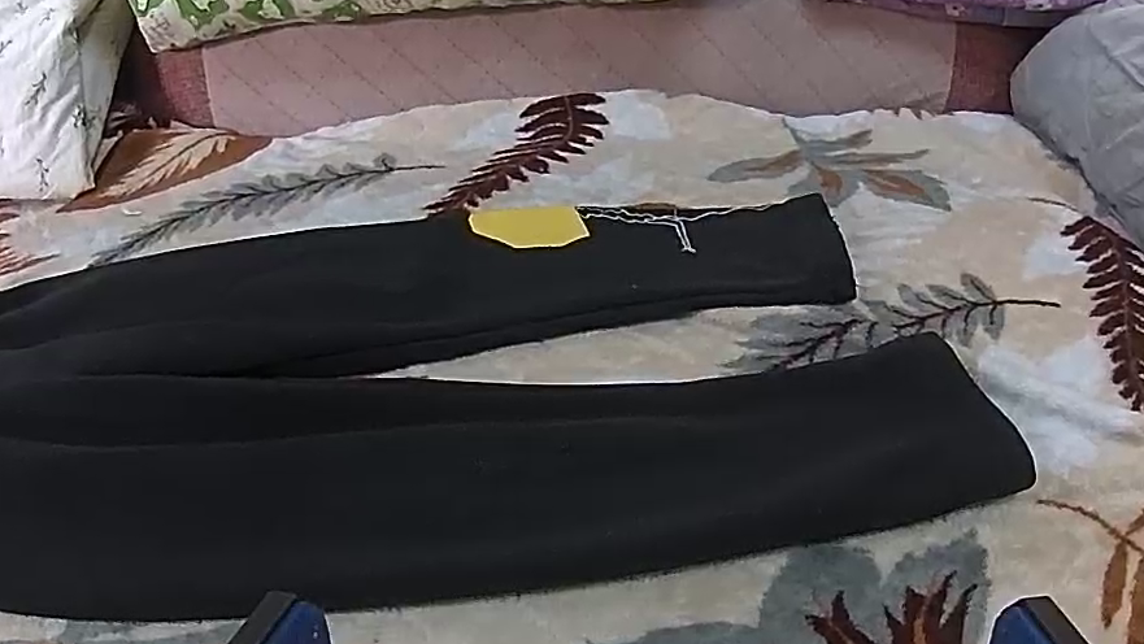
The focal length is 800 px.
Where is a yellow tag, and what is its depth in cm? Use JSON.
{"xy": [529, 230], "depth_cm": 44.2}
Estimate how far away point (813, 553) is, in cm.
28.8
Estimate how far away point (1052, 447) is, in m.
0.329
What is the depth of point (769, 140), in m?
0.564
